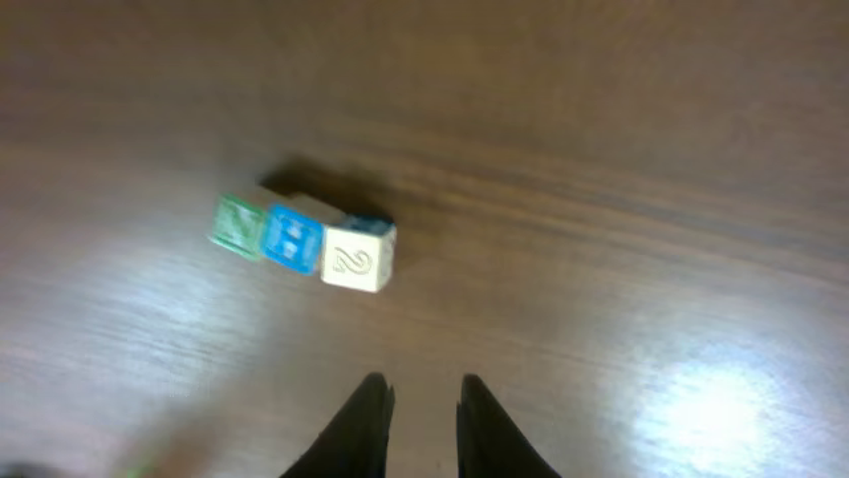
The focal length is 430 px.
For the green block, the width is 2.7 centimetres.
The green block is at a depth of 22.3 centimetres.
